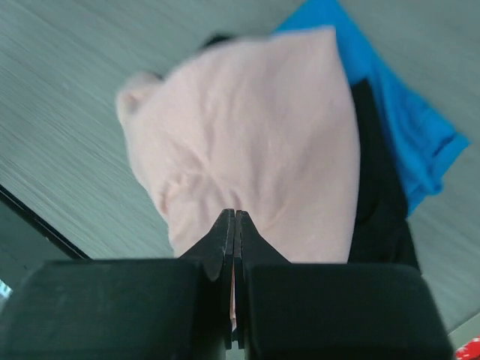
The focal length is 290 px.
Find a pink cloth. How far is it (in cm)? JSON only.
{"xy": [247, 129], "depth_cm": 25.6}
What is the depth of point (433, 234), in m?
0.290
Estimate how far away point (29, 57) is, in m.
0.367
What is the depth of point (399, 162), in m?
0.256
